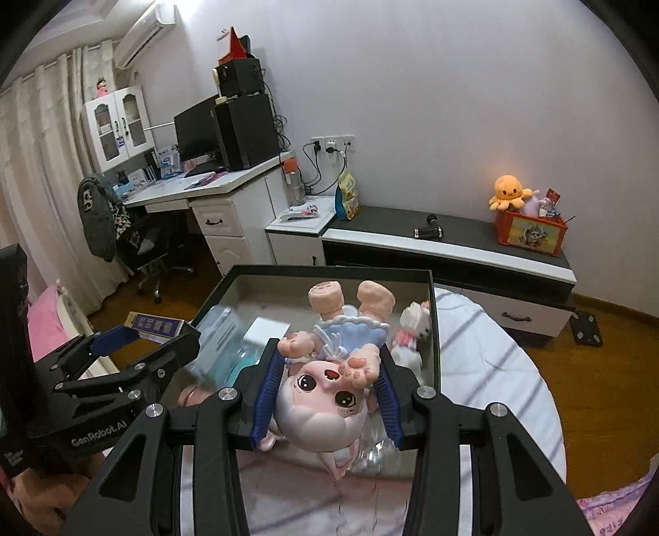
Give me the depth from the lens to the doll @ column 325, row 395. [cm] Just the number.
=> 8.5
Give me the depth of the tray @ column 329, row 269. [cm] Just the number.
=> 32.6
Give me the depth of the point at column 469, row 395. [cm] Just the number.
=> 21.3
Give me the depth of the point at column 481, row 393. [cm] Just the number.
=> 21.0
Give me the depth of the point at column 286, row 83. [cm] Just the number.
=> 101.6
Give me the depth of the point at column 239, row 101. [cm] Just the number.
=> 90.2
